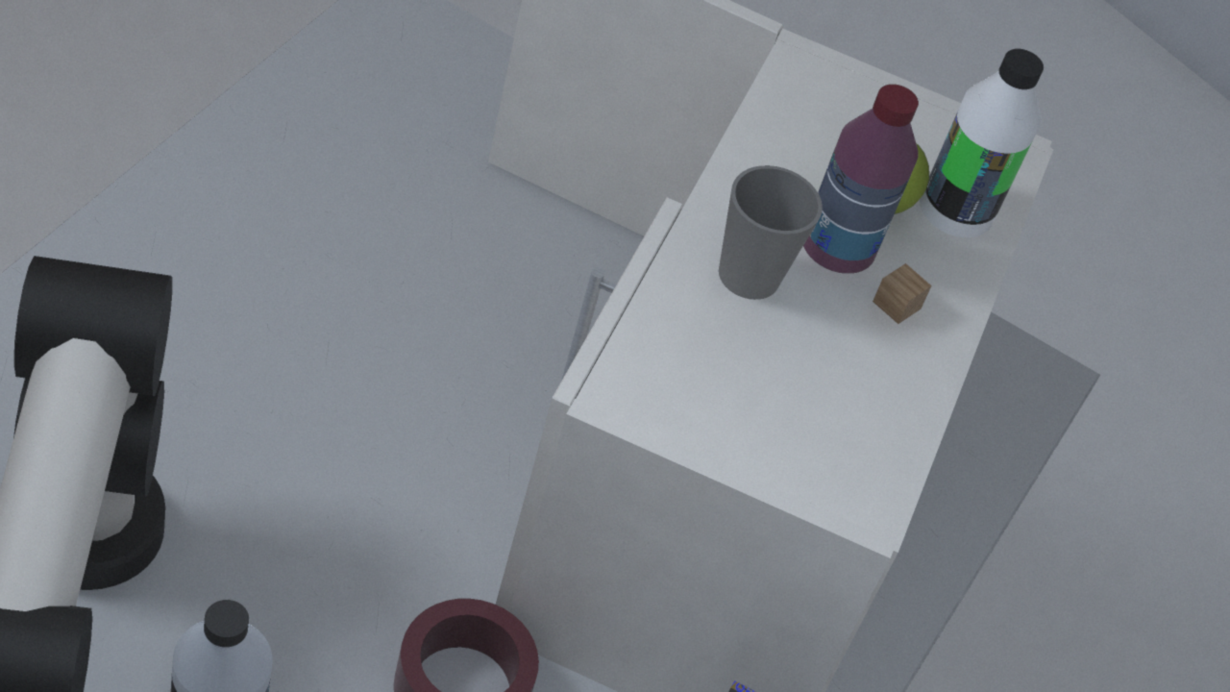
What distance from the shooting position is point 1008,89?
5.049ft

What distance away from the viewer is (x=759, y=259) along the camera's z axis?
1.505 metres

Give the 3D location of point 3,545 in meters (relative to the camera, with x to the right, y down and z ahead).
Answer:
(-0.403, 0.131, 1.381)

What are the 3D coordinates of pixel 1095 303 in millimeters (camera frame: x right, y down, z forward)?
(722, -64, 3142)

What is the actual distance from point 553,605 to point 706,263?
28.9cm

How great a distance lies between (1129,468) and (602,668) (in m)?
1.498

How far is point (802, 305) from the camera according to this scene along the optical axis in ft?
5.097

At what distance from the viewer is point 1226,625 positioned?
2.797m

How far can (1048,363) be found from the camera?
1972 mm

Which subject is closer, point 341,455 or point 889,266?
point 889,266

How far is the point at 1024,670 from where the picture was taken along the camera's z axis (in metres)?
2.686

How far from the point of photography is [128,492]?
5.065ft

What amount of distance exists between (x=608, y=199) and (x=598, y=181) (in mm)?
21

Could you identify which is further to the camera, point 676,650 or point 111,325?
point 676,650

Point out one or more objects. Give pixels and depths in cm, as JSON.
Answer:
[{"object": "cup", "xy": [760, 247], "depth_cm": 149.5}, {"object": "bottle", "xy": [865, 183], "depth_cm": 151.1}]

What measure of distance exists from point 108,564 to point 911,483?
61.4cm

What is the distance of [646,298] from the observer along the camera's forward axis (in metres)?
1.527

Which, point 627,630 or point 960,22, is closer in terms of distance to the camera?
point 627,630
